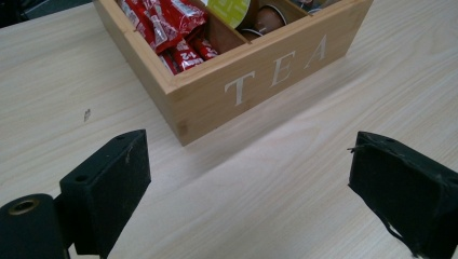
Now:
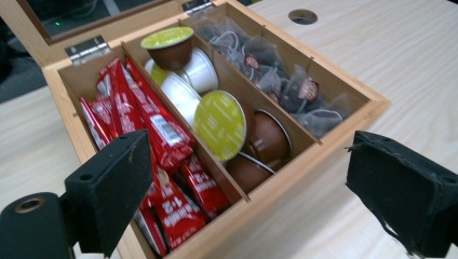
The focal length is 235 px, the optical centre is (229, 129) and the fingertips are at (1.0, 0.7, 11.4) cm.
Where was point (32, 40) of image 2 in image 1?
out of view
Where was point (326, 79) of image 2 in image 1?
out of view
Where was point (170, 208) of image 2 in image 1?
[186, 57]
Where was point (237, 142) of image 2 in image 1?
[242, 11]
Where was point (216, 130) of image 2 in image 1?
[225, 5]
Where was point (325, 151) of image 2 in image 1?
[314, 20]
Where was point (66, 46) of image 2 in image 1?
out of view
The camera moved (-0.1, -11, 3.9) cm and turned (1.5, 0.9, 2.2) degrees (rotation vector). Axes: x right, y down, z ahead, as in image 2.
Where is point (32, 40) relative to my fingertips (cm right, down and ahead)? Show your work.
Match in image 1: out of view, so can't triangulate
Depth ≈ 21.8 cm
Right of the camera ≈ -18.4 cm
Down from the camera ≈ -8.4 cm
From the fingertips = (right, down, depth) - fingertips = (-18.4, -8.4, 21.8) - (1.0, 0.7, 11.4) = (-19.4, -9.1, 10.4) cm
Between the fingers? no
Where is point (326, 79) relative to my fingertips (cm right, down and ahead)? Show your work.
Match in image 1: out of view, so can't triangulate
Depth ≈ 22.5 cm
Right of the camera ≈ 9.4 cm
Down from the camera ≈ -4.9 cm
From the fingertips = (right, down, depth) - fingertips = (9.4, -4.9, 22.5) - (1.0, 0.7, 11.4) = (8.4, -5.6, 11.1) cm
Between the fingers? no
